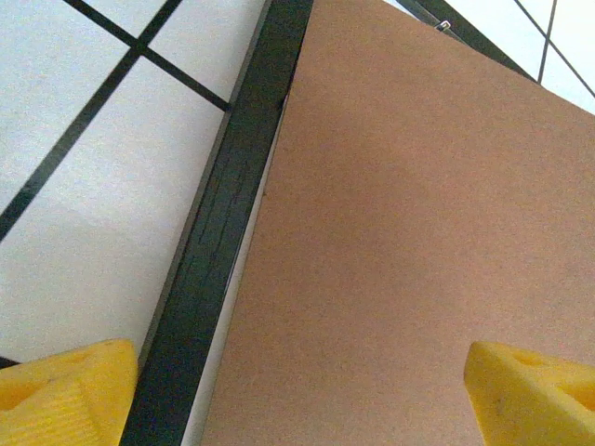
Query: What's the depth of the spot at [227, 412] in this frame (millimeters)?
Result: 118 mm
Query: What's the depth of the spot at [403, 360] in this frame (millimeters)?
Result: 154 mm
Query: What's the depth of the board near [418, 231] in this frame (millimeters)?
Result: 169 mm
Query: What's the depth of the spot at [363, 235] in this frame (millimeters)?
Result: 156 mm
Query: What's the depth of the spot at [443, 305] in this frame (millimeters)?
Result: 168 mm
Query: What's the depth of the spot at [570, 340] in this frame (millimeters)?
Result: 200 mm
